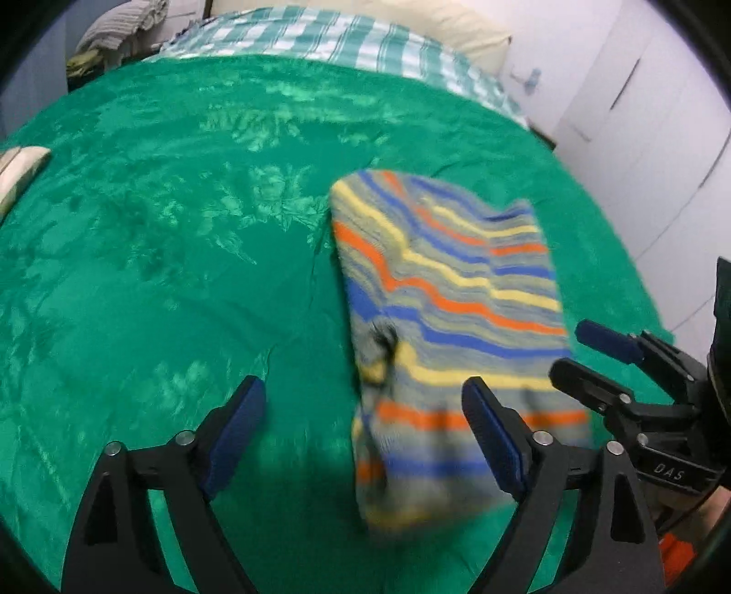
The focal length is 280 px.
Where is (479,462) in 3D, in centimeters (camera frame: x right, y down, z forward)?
(6.5, 8.9, 13.0)

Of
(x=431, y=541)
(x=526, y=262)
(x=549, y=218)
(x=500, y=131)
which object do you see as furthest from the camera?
(x=500, y=131)

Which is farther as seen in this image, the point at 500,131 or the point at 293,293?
the point at 500,131

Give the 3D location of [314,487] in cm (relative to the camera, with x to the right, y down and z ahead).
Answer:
(-2.5, 9.5, 12.2)

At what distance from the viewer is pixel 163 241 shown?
171 millimetres

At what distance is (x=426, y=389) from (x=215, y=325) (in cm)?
12.9

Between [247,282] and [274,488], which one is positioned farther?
[247,282]

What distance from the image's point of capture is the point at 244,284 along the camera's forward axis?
173mm

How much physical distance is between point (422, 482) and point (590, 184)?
1.80 m

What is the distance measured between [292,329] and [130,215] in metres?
0.18

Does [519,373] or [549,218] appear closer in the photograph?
[519,373]

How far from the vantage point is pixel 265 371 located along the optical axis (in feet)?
0.49

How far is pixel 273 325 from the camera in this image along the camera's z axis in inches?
6.47

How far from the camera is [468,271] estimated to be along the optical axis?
21.3 cm

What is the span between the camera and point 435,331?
0.17 metres

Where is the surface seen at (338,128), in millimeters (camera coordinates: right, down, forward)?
(-32, -228, 318)

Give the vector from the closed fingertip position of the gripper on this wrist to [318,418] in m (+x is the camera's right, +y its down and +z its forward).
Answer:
(-0.024, 0.027, 0.012)

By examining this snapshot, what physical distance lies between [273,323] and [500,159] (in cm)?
47.7

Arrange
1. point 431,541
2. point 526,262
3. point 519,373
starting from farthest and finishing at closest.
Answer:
point 526,262, point 519,373, point 431,541

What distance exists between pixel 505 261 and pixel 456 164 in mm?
193

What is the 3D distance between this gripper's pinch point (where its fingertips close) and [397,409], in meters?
0.03

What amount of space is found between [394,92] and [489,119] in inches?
11.44

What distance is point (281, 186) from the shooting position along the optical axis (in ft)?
0.76

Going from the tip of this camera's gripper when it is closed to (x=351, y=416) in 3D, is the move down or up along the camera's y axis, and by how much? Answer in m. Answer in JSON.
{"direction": "down", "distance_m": 0.027}

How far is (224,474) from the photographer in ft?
0.22

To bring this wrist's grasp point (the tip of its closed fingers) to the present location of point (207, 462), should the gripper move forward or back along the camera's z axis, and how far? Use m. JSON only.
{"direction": "back", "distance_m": 0.067}

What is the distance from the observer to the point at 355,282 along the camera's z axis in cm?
17.4
